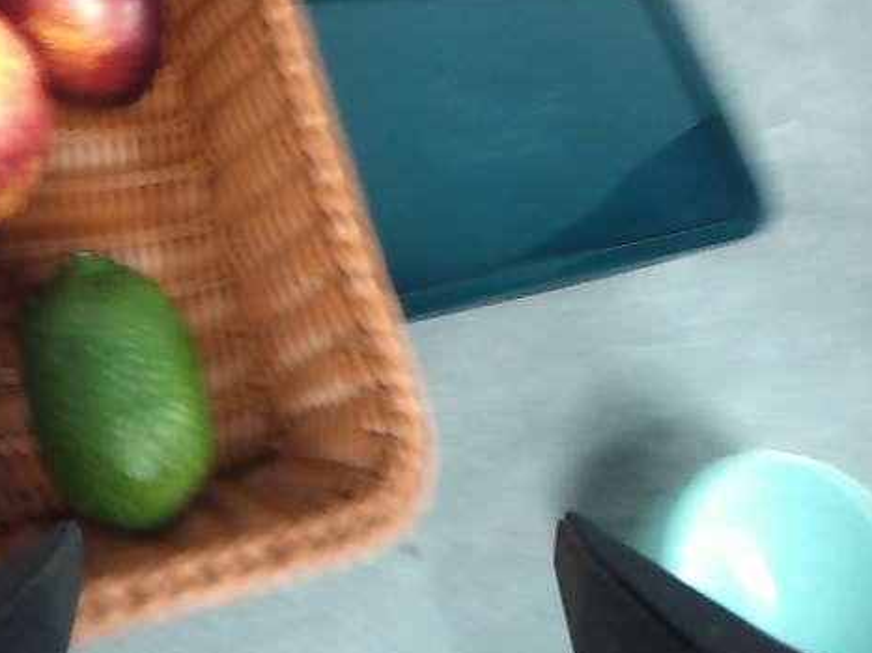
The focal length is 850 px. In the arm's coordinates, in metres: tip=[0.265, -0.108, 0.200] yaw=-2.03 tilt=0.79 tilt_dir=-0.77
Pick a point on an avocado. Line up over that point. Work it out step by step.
Avocado: at (116, 394)
Going straight down, the gripper lands at: (196, 607)
Error right in the image ~ -0.026 m
Error up in the image ~ 0.057 m
Image right, in the arm's axes = (cos(yaw), sin(yaw)) = (cos(-2.03), sin(-2.03)) = (-0.443, -0.896)
Image up, in the arm's axes = (-sin(yaw), cos(yaw)) = (0.896, -0.443)
Move = error right * image right + error up * image up = -0.026 * (-0.443, -0.896) + 0.057 * (0.896, -0.443) = (0.063, -0.002) m
New position = tip + move = (0.265, -0.108) + (0.063, -0.002) = (0.328, -0.110) m
Length of the move = sqrt(0.063**2 + (-0.002)**2) = 0.063 m
Already lined up (within 0.02 m)? 0.063 >= 0.02, so no
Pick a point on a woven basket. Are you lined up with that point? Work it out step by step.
Woven basket: at (327, 245)
Going straight down, the gripper lands at: (196, 607)
Error right in the image ~ 0.039 m
Error up in the image ~ 0.117 m
Image right, in the arm's axes = (cos(yaw), sin(yaw)) = (cos(-2.03), sin(-2.03)) = (-0.443, -0.896)
Image up, in the arm's axes = (-sin(yaw), cos(yaw)) = (0.896, -0.443)
Move = error right * image right + error up * image up = 0.039 * (-0.443, -0.896) + 0.117 * (0.896, -0.443) = (0.088, -0.087) m
New position = tip + move = (0.265, -0.108) + (0.088, -0.087) = (0.353, -0.195) m
Length of the move = sqrt(0.088**2 + (-0.087)**2) = 0.124 m
Lined up (within 0.02 m)? 0.124 >= 0.02, so no
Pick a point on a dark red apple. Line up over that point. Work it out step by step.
Dark red apple: at (83, 4)
Going straight down, the gripper lands at: (196, 607)
Error right in the image ~ -0.047 m
Error up in the image ~ 0.182 m
Image right, in the arm's axes = (cos(yaw), sin(yaw)) = (cos(-2.03), sin(-2.03)) = (-0.443, -0.896)
Image up, in the arm's axes = (-sin(yaw), cos(yaw)) = (0.896, -0.443)
Move = error right * image right + error up * image up = -0.047 * (-0.443, -0.896) + 0.182 * (0.896, -0.443) = (0.184, -0.039) m
New position = tip + move = (0.265, -0.108) + (0.184, -0.039) = (0.449, -0.147) m
Length of the move = sqrt(0.184**2 + (-0.039)**2) = 0.188 m
Already lined up (within 0.02 m)? 0.188 >= 0.02, so no
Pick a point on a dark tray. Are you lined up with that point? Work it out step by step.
Dark tray: at (514, 125)
Going straight down, the gripper lands at: (196, 607)
Error right in the image ~ 0.146 m
Error up in the image ~ 0.221 m
Image right, in the arm's axes = (cos(yaw), sin(yaw)) = (cos(-2.03), sin(-2.03)) = (-0.443, -0.896)
Image up, in the arm's axes = (-sin(yaw), cos(yaw)) = (0.896, -0.443)
Move = error right * image right + error up * image up = 0.146 * (-0.443, -0.896) + 0.221 * (0.896, -0.443) = (0.133, -0.229) m
New position = tip + move = (0.265, -0.108) + (0.133, -0.229) = (0.398, -0.337) m
Length of the move = sqrt(0.133**2 + (-0.229)**2) = 0.265 m
Lined up (within 0.02 m)? 0.265 >= 0.02, so no
